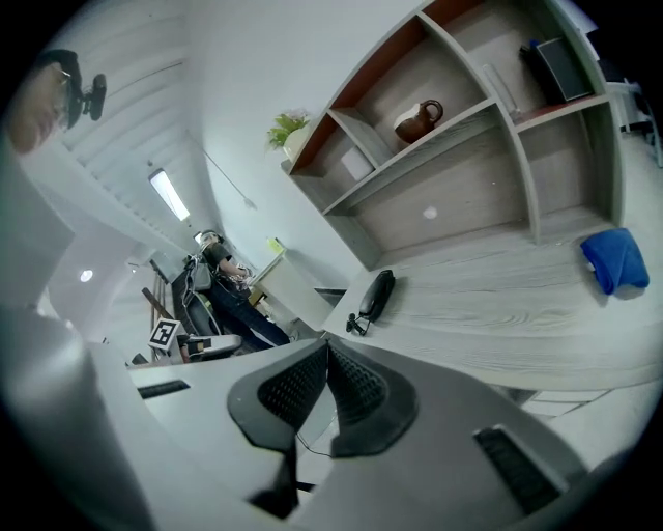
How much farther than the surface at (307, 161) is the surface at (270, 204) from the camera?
68 cm.

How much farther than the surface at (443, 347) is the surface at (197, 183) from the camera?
170 cm.

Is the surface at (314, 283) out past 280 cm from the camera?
No.

